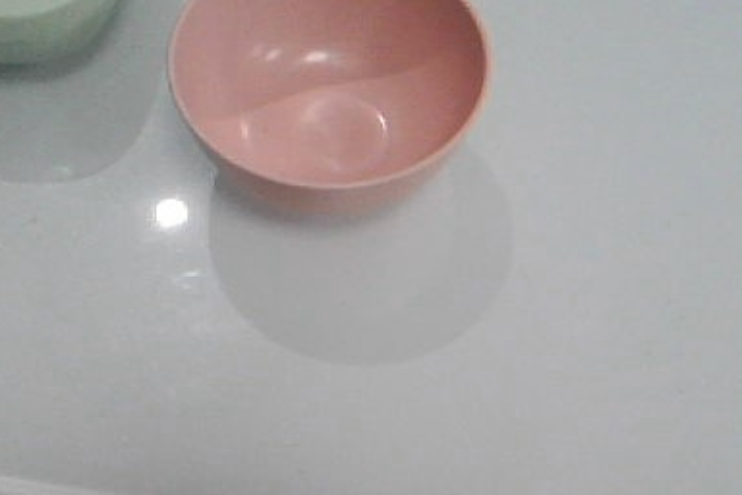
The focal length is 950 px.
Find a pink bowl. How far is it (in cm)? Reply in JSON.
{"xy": [325, 58], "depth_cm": 45.1}
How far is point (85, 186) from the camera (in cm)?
43.8
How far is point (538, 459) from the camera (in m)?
0.382
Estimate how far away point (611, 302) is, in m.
0.413
